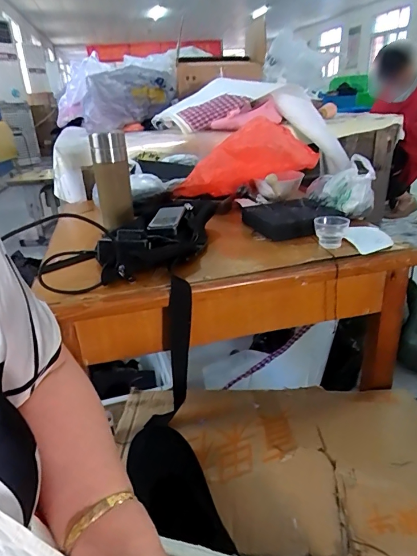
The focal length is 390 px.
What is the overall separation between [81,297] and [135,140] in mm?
688

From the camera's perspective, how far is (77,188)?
41.91 inches

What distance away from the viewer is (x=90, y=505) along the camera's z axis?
29.4cm

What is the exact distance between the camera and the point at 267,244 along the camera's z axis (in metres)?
0.688

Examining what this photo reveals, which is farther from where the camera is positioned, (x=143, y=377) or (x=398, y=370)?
(x=398, y=370)

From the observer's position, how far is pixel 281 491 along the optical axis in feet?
1.855

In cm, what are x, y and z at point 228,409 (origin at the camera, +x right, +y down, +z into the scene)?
(3.7, 23.9, 71.3)

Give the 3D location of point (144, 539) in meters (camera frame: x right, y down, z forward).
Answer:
(-0.046, 0.188, 0.282)

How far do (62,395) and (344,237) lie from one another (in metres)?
0.516

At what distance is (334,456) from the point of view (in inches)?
23.69

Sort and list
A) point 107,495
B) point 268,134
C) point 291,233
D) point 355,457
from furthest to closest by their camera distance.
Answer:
point 268,134
point 291,233
point 355,457
point 107,495

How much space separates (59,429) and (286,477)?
389 mm

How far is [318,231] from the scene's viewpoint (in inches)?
25.83

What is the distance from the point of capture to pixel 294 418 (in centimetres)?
68.7

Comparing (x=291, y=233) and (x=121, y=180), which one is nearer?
(x=291, y=233)

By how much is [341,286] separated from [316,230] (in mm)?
102

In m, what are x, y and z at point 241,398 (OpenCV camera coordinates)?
(0.062, 0.227, 0.741)

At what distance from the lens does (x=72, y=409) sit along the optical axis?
0.341 meters

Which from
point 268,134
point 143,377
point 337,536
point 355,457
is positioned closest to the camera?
point 337,536

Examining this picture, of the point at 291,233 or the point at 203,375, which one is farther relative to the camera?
the point at 203,375

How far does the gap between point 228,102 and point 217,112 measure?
4.6 centimetres

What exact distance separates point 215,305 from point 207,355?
0.704 metres

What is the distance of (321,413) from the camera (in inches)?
27.17
